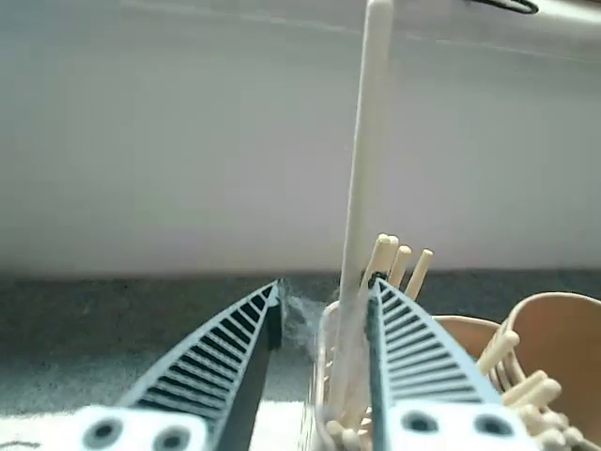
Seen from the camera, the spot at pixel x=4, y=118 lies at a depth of 28.5 centimeters.
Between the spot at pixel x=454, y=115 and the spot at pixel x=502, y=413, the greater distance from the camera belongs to the spot at pixel x=454, y=115.
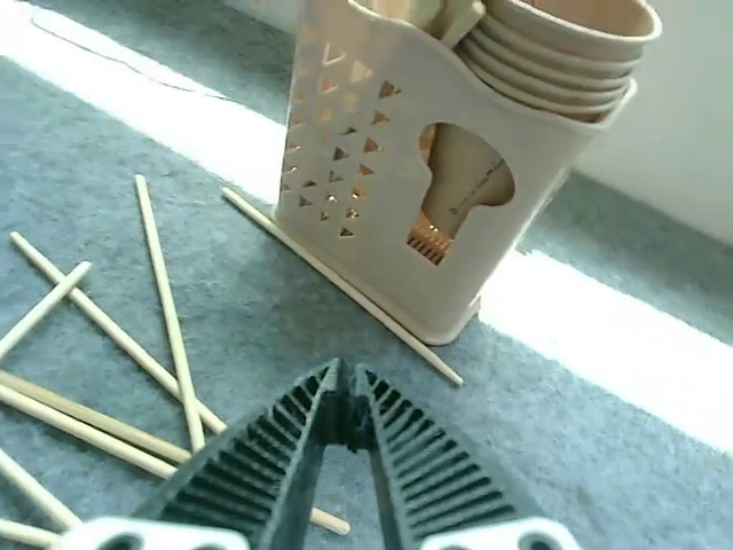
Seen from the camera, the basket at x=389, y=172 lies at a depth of 25.1 centimeters.
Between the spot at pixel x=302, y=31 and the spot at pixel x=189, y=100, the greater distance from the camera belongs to the spot at pixel x=189, y=100.
